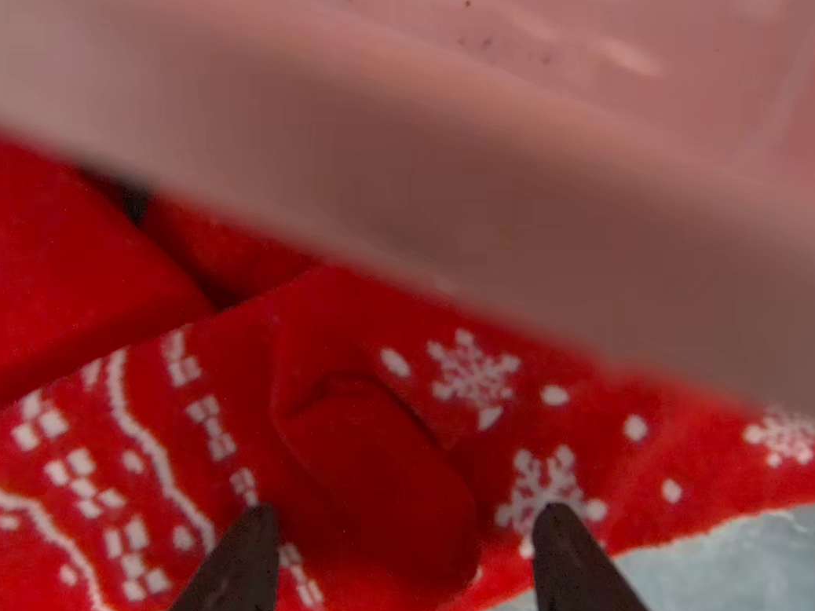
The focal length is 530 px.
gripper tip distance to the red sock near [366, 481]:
1.6 cm.
